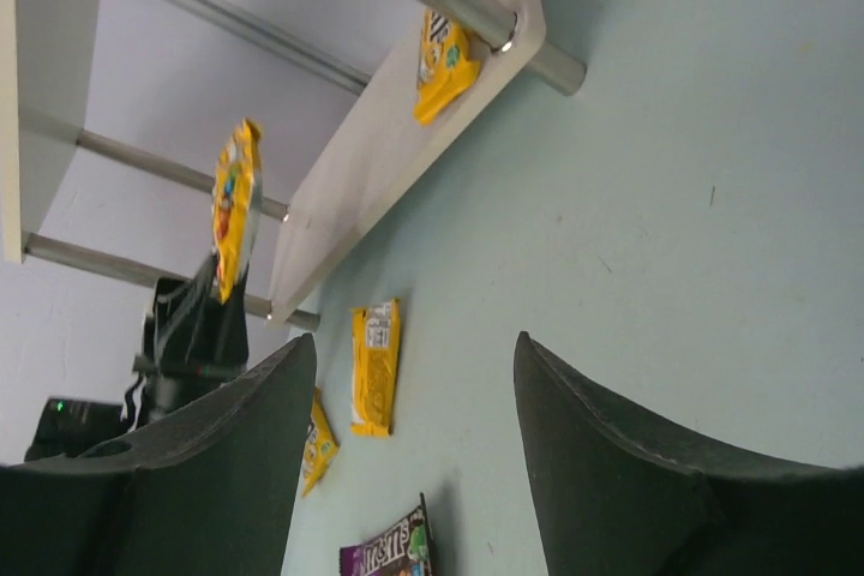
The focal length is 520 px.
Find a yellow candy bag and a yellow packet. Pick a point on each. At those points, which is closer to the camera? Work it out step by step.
Yellow candy bag: at (239, 167), depth: about 35.1 cm
Yellow packet: at (377, 318), depth: about 47.6 cm
Comparison: 35.1 < 47.6
Closer to the camera: yellow candy bag
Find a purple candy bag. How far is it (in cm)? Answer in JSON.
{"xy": [390, 555], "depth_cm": 36.9}
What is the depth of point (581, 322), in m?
0.30
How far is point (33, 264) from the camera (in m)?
0.70
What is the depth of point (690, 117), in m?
0.28
